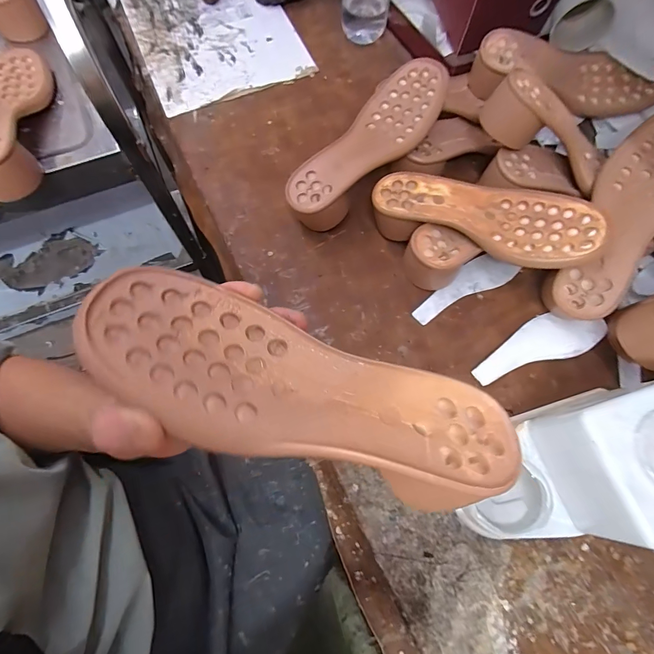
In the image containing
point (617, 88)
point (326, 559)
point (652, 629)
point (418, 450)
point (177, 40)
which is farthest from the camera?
point (177, 40)

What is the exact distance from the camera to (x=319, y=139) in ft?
1.705

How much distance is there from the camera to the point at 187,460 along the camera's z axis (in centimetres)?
45.8

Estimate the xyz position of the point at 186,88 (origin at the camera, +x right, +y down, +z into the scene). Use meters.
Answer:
(-0.207, -0.351, 0.537)

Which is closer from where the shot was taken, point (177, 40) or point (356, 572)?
point (356, 572)

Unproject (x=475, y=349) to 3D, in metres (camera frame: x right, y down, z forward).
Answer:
(0.167, 0.025, 0.410)

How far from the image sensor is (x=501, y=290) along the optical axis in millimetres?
438

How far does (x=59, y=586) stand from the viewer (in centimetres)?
25.6

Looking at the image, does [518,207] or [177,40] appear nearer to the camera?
[518,207]

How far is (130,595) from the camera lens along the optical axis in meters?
0.290

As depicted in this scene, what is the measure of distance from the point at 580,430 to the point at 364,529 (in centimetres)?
20.9

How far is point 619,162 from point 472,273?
0.621ft

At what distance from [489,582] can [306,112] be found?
0.610 m

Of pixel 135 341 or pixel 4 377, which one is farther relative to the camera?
pixel 4 377

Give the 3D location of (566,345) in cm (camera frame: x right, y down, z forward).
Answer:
(26.6, 2.0, 40.6)

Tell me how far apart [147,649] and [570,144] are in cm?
62.5

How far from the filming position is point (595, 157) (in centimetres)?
45.3

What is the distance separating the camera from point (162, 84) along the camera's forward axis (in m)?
0.539

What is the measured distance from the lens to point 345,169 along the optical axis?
421mm

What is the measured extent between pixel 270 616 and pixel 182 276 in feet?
1.338

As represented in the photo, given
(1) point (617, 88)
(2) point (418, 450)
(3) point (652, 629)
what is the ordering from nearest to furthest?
1. (2) point (418, 450)
2. (3) point (652, 629)
3. (1) point (617, 88)

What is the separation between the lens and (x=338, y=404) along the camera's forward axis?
0.198 m

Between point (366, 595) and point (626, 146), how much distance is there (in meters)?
0.564
